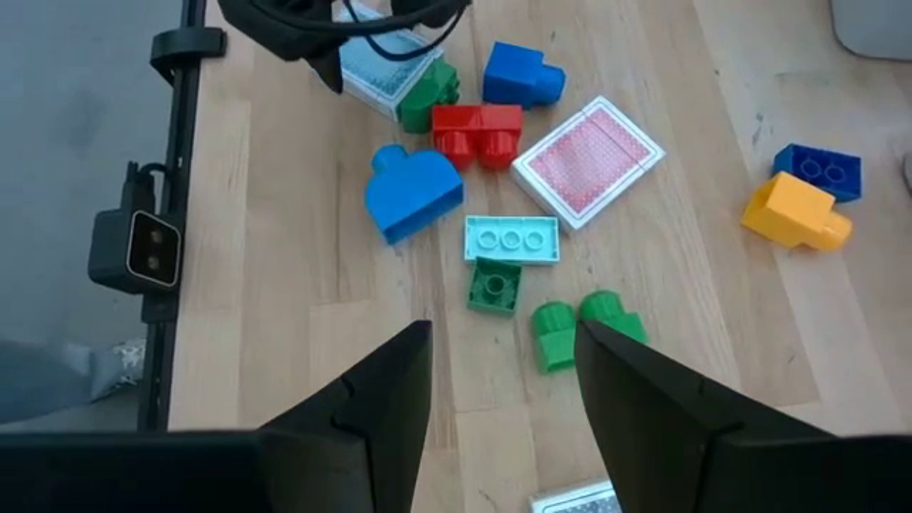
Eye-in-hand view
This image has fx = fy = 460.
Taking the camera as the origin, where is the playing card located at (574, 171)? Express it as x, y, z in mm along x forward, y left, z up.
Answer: (323, -82, 61)
